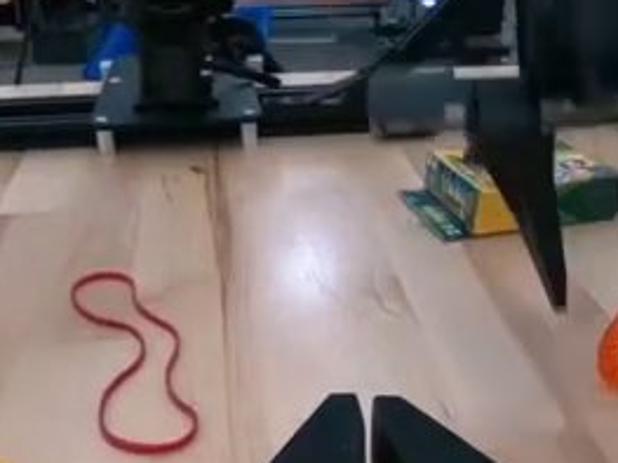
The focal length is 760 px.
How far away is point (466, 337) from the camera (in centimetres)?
35.2

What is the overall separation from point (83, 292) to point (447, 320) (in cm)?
18.5

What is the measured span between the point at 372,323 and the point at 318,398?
63mm

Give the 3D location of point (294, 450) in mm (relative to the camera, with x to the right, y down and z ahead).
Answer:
(-2, 25, 84)

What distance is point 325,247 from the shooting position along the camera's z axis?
17.13 inches

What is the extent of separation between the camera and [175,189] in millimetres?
510

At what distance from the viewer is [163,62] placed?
57.2 cm

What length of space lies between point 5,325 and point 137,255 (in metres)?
0.088

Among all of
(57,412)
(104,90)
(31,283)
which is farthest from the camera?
(104,90)

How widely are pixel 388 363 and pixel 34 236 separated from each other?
0.771ft

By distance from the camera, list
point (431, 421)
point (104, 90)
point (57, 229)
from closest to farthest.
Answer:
point (431, 421)
point (57, 229)
point (104, 90)

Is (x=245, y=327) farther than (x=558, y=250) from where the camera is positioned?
Yes

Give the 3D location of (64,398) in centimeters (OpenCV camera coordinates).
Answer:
(-10.2, 7.0, 31.2)

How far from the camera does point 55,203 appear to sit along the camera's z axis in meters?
0.491

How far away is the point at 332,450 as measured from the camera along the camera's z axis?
84mm

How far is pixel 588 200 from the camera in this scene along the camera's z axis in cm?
46.0

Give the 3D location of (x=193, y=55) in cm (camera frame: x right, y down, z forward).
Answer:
(-8.5, -12.9, 57.4)

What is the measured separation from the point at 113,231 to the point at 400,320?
0.620 feet

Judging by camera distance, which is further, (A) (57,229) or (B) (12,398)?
(A) (57,229)

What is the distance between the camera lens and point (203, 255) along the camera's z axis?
426 mm

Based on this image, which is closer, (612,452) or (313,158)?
(612,452)

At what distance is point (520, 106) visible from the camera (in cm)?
29.1

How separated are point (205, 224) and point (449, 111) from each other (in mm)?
207
